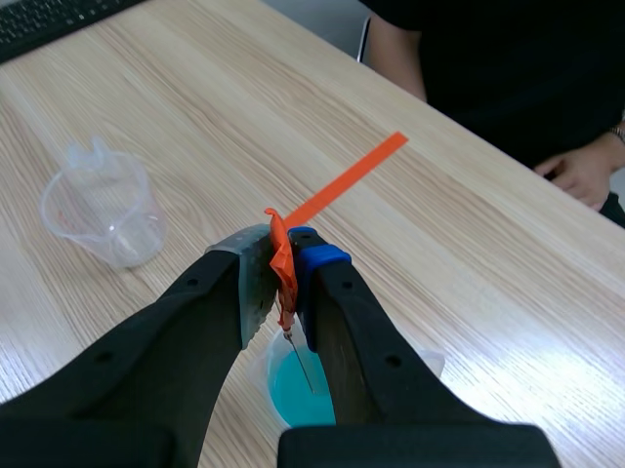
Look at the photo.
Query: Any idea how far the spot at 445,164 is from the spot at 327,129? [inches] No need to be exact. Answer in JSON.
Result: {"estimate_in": 6}
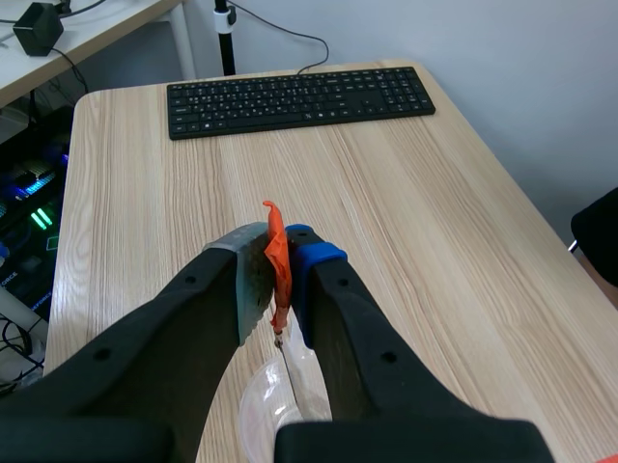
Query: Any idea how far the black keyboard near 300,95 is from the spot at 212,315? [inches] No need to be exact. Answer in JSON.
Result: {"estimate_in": 23}
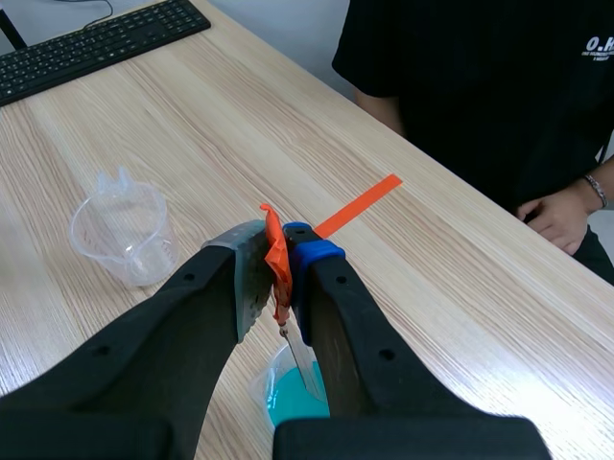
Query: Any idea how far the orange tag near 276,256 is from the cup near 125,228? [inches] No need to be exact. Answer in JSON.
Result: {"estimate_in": 17}
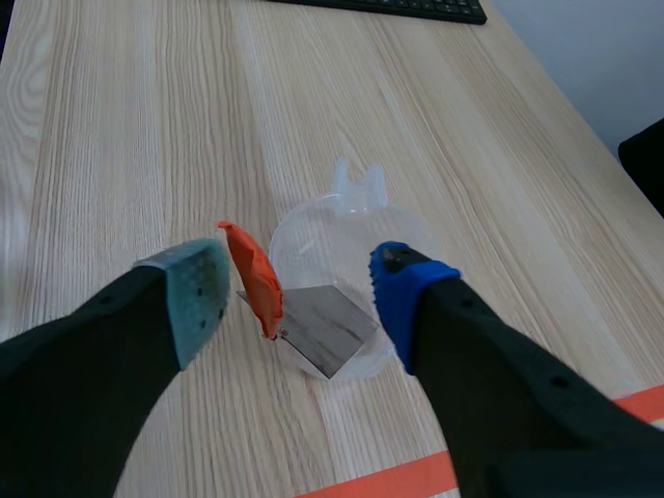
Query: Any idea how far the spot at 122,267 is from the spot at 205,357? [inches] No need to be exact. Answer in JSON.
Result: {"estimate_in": 3}
